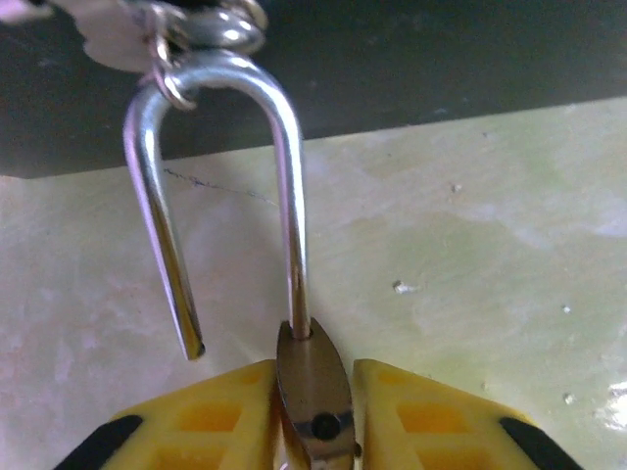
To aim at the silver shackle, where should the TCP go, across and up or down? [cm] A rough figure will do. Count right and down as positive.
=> -2, -7
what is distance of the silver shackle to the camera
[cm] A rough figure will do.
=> 5
